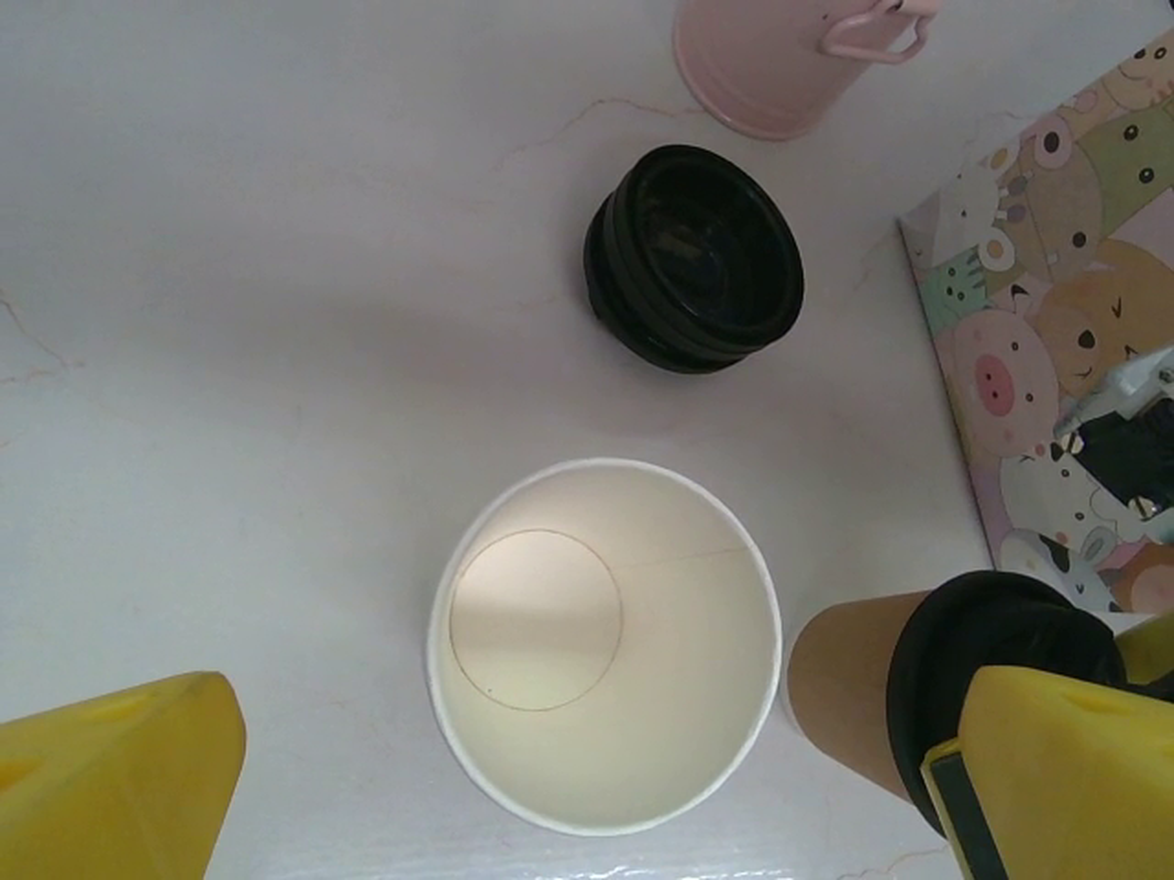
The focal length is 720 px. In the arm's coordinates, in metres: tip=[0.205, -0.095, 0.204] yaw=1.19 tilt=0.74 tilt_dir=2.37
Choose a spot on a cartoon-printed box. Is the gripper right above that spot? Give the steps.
Cartoon-printed box: at (1041, 255)
Where the gripper would land: (445, 647)
Error right in the image ≈ 0.233 m
Error up in the image ≈ 0.150 m
Image right, in the arm's axes = (cos(yaw), sin(yaw)) = (cos(1.19), sin(1.19)) = (0.372, 0.928)
Image up, in the arm's axes = (-sin(yaw), cos(yaw)) = (-0.928, 0.372)
Move = error right · image right + error up · image up = 0.233 · (0.372, 0.928) + 0.150 · (-0.928, 0.372) = (-0.053, 0.272) m
New position = tip + move = (0.205, -0.095) + (-0.053, 0.272) = (0.152, 0.177) m
Length of the move = √((-0.053)² + 0.272²) = 0.277 m
Lined up (within 0.02 m)? 0.277 ≥ 0.02, so no
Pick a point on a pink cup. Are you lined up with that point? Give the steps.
Pink cup: at (764, 65)
Where the gripper would land: (445, 647)
Error right in the image ≈ 0.132 m
Error up in the image ≈ 0.246 m
Image right, in the arm's axes = (cos(yaw), sin(yaw)) = (cos(1.19), sin(1.19)) = (0.372, 0.928)
Image up, in the arm's axes = (-sin(yaw), cos(yaw)) = (-0.928, 0.372)
Move = error right · image right + error up · image up = 0.132 · (0.372, 0.928) + 0.246 · (-0.928, 0.372) = (-0.179, 0.214) m
New position = tip + move = (0.205, -0.095) + (-0.179, 0.214) = (0.026, 0.119) m
Length of the move = √((-0.179)² + 0.214²) = 0.279 m
Lined up (within 0.02 m)? 0.279 ≥ 0.02, so no
